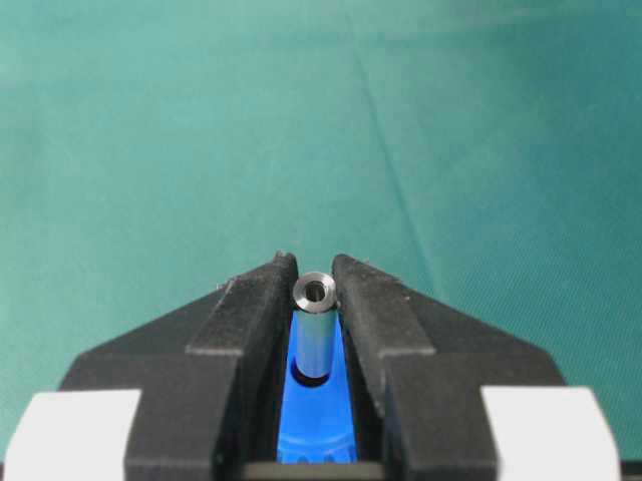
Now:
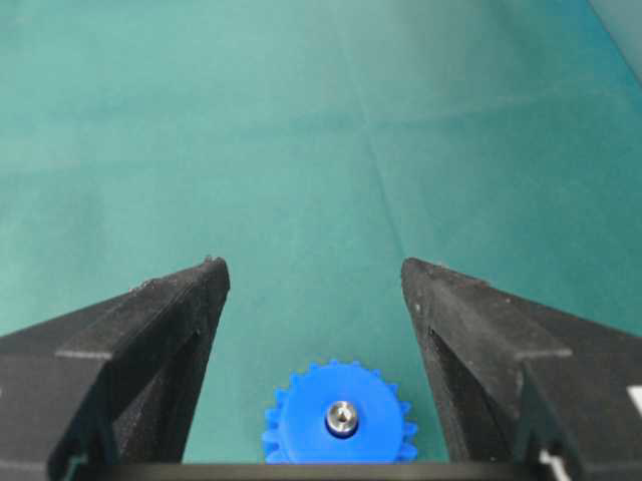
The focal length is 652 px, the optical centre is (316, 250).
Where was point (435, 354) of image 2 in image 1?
on the gripper
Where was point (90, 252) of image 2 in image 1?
[34, 180]
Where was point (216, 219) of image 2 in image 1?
[181, 144]
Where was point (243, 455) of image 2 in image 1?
hidden
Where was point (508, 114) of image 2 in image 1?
[519, 30]
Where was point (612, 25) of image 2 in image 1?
out of view
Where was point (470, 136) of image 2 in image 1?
[476, 54]
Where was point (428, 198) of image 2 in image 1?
[427, 123]
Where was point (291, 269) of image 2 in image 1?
[267, 201]
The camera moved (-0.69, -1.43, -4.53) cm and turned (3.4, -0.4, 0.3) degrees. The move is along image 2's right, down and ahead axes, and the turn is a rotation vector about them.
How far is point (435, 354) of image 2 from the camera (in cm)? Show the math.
In image 1: it moves with the camera, so can't triangulate
Estimated depth ≈ 13.2 cm
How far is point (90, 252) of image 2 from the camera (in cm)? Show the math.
In image 1: (34, 180)
Lens distortion: small
Corrected for the turn = (34, 180) rotated by (-3.4, 0.4, -0.3) degrees = (40, 221)
Shift in x = 40 − 90 = -50 px
Pixels from centre = 40 − 316 = -276 px
Depth = (focal length × move right − pixels from centre × move ahead) / shift = (652 × (-0.69) − (-276) × (-4.53)) / (-50) = (-449.88 − 1250.28) / (-50) = -1700.16 / (-50) = 34.0 cm
